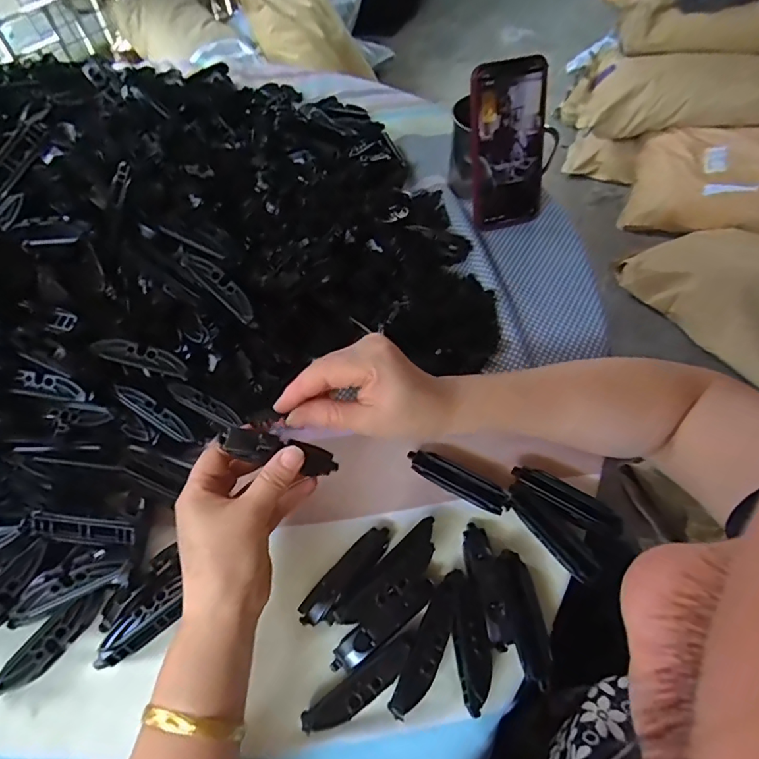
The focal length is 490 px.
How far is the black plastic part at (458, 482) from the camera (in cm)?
37.3
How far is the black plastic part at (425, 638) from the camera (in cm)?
31.5
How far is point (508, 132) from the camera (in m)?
0.498
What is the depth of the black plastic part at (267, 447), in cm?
33.1
